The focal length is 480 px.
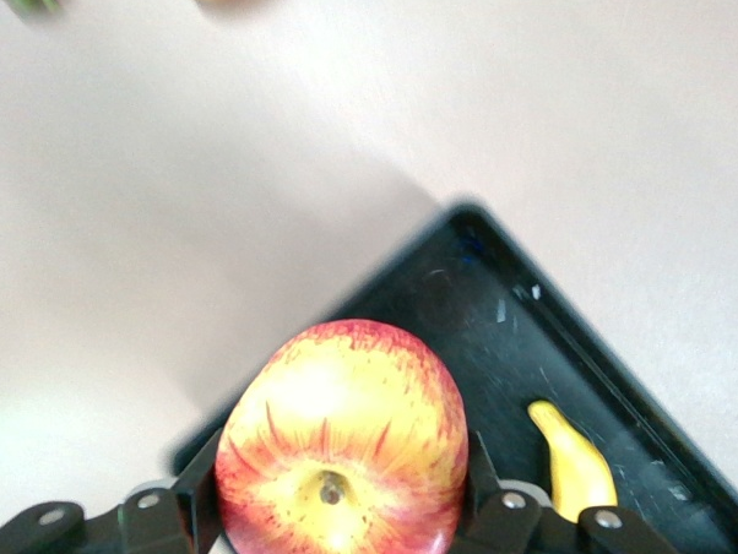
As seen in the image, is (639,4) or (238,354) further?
(238,354)

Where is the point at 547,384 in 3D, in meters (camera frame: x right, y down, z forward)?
(0.123, 0.074, 0.324)

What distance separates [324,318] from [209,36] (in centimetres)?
23.1

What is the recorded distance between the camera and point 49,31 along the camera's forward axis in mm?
393

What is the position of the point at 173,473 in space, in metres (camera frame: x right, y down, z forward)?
(-0.117, 0.118, 0.282)

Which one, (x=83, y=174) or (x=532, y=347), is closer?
(x=532, y=347)

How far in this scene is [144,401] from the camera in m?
0.40

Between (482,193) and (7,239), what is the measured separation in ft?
1.33

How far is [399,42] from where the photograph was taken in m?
0.33

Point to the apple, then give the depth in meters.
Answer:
[343,445], 0.109 meters

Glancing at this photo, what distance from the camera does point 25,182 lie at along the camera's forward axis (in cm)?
40.9

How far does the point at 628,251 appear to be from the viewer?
30.8cm

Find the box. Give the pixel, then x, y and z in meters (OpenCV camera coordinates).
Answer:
(494, 303), at (0.087, 0.018, 0.329)

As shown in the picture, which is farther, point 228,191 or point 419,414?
point 228,191

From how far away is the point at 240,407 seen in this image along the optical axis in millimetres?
122

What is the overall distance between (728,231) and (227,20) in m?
0.38

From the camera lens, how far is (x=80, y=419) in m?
0.41

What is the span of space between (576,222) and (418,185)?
0.11 m

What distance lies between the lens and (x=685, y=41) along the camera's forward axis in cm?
29.3
